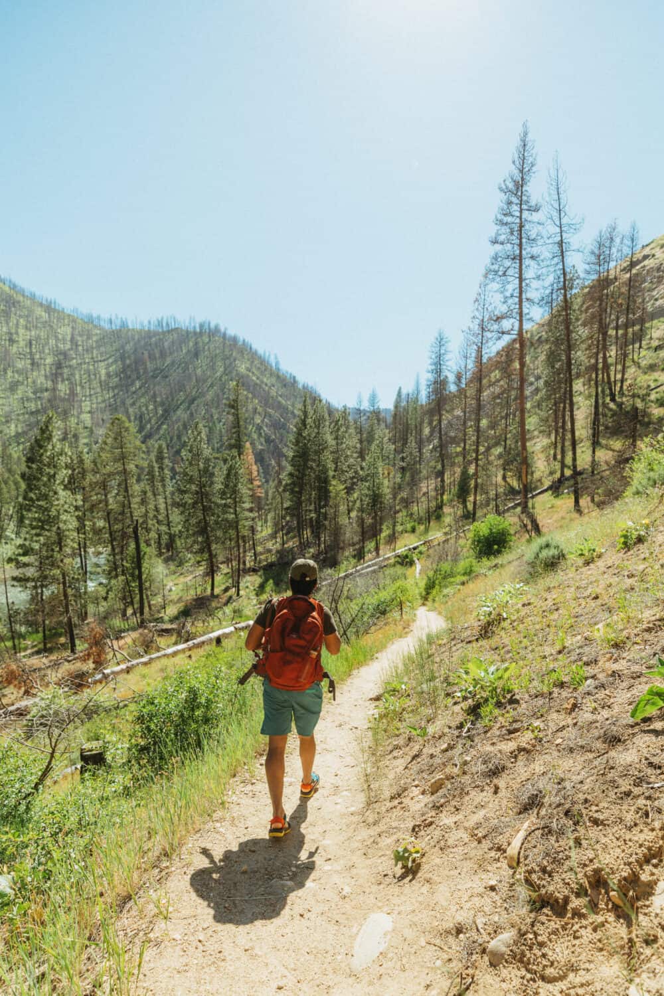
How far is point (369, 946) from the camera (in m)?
2.498
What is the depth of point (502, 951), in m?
1.993
